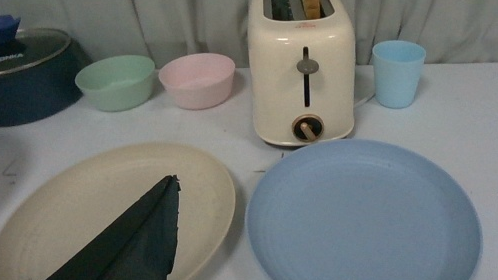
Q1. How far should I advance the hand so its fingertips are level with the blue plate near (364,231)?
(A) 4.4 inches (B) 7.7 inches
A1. (B) 7.7 inches

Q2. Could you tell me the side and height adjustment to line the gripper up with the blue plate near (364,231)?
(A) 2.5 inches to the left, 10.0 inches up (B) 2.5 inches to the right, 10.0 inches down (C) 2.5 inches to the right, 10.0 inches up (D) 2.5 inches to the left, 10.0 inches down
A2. (B) 2.5 inches to the right, 10.0 inches down

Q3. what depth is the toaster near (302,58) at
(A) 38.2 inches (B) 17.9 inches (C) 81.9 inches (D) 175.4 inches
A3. (B) 17.9 inches

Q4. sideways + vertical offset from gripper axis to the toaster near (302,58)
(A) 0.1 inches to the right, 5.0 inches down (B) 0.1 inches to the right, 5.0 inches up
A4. (A) 0.1 inches to the right, 5.0 inches down

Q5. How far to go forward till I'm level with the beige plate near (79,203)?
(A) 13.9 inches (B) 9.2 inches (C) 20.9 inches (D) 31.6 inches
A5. (B) 9.2 inches

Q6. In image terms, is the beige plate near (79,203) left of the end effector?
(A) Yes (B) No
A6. (A) Yes

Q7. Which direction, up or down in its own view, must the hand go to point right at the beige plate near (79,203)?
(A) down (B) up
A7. (A) down

